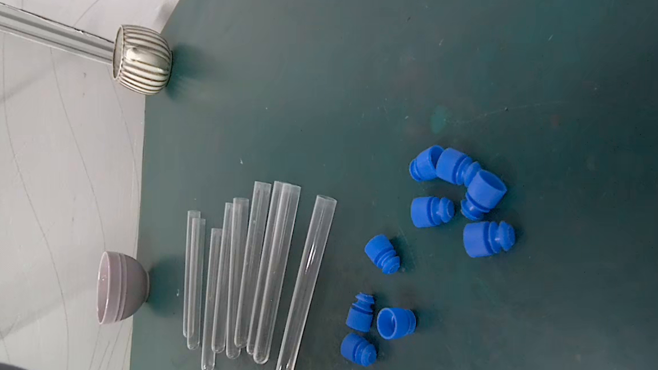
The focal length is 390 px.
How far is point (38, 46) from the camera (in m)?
0.743
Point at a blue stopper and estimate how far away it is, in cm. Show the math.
Pixel: (486, 236)
Endpoints: (463, 241), (515, 235)
Span in pixels = √((515 - 463)² + (241 - 235)²) = 52 px
True span ≈ 2.3 cm
Depth = focal length × true span / span in pixels = 390 × 2.3 / 52 = 17.2 cm
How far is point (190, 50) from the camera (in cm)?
61.3
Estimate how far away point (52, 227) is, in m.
0.728
